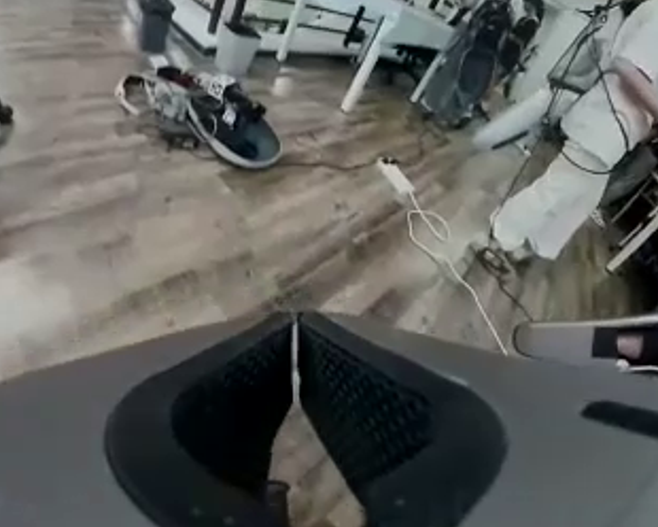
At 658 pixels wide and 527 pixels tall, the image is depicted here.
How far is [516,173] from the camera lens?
248.0cm

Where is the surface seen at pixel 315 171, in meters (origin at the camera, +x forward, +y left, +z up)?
(1.318, 0.055, 0.387)

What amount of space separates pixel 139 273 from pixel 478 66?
101.13 inches

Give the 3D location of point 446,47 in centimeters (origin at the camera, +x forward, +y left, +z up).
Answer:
(202.7, -96.8, 158.2)

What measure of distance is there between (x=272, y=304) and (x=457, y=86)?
225.9 cm

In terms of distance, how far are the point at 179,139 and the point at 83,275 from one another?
61.0 centimetres

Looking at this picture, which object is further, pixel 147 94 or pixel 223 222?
pixel 147 94

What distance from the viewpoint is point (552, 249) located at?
1.32m

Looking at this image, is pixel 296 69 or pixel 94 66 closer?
pixel 94 66

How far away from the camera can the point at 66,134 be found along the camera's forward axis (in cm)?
83.2

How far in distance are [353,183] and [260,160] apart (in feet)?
1.48

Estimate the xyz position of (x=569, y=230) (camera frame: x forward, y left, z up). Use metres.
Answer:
(1.221, -1.012, 0.076)

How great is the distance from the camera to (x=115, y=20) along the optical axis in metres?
1.36

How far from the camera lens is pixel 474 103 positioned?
2.28m

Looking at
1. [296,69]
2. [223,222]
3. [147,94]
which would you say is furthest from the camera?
[296,69]

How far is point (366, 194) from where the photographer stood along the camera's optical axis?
4.530 ft

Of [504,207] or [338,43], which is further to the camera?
[338,43]

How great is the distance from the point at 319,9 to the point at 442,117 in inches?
54.76

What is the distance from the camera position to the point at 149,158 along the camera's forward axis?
0.96 metres

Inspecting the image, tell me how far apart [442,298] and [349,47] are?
96.68 inches

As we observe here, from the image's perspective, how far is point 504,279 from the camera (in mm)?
1458

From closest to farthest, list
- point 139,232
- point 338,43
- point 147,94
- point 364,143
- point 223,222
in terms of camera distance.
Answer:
point 139,232 → point 223,222 → point 147,94 → point 364,143 → point 338,43

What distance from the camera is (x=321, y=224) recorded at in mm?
1160
